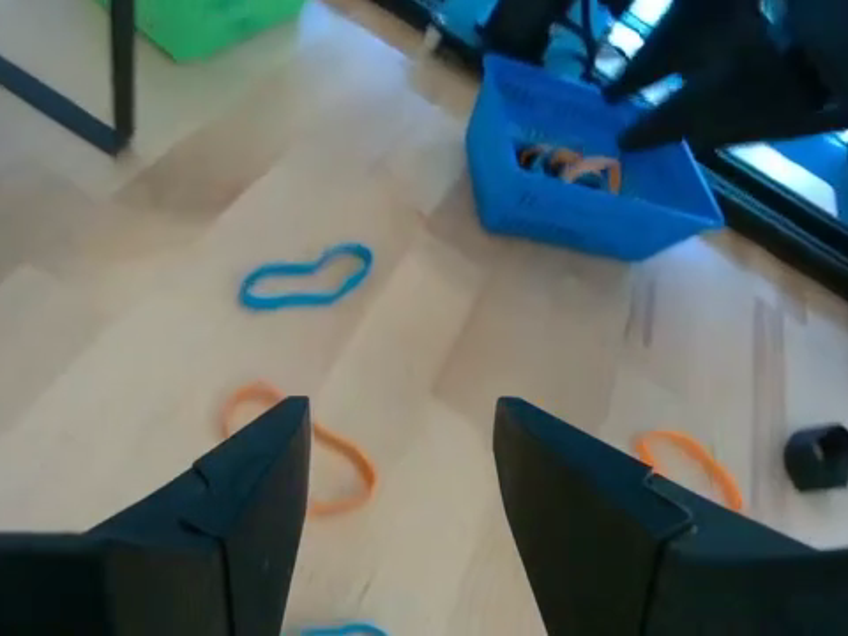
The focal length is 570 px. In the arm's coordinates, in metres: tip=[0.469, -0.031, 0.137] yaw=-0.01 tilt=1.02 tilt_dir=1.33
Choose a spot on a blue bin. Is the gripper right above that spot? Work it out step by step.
Blue bin: at (537, 108)
Spot straight below the gripper: (249, 576)
Gap right in the picture ≈ 0.159 m
Gap up in the picture ≈ 0.307 m
Picture right, in the arm's axes = (cos(yaw), sin(yaw)) = (cos(-0.01), sin(-0.01)) = (1.000, -0.010)
Picture up, in the arm's axes = (-sin(yaw), cos(yaw)) = (0.010, 1.000)
Move = gap right * picture right + gap up * picture up = 0.159 * (1.000, -0.010) + 0.307 * (0.010, 1.000) = (0.162, 0.305) m
Goal = tip + move = (0.469, -0.031) + (0.162, 0.305) = (0.631, 0.274) m
Length of the move = sqrt(0.162^2 + 0.305^2) = 0.345 m
Lined up (within 0.02 m)? 0.345 >= 0.02, so no
